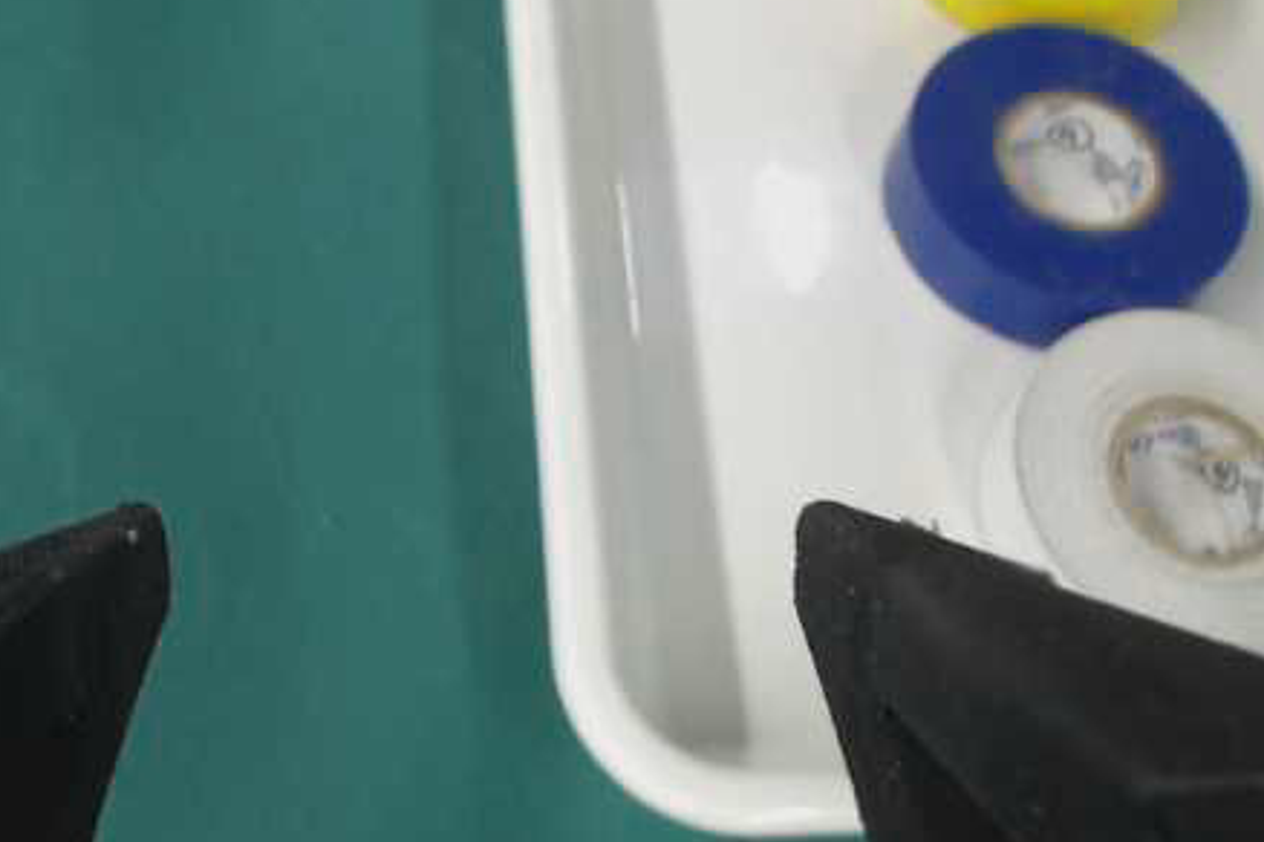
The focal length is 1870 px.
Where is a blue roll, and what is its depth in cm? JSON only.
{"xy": [1066, 185], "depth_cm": 39.4}
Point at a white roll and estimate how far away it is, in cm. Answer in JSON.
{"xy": [1187, 482], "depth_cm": 36.4}
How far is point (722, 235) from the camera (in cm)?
39.8
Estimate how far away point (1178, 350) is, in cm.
37.6
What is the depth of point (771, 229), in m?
0.401
